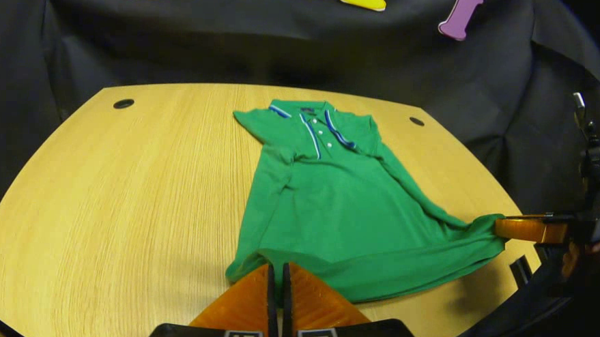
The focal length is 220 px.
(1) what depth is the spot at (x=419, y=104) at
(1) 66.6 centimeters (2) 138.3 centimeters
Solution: 1
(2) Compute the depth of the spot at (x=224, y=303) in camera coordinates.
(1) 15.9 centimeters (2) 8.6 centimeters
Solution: 2
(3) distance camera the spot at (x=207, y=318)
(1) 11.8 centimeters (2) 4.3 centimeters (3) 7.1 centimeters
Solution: 3
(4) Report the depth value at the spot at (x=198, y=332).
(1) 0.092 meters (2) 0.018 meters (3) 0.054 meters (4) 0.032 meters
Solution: 3
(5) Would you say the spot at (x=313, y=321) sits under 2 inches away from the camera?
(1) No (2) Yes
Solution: 1
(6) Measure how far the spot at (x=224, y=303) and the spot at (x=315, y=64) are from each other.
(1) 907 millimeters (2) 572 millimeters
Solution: 2
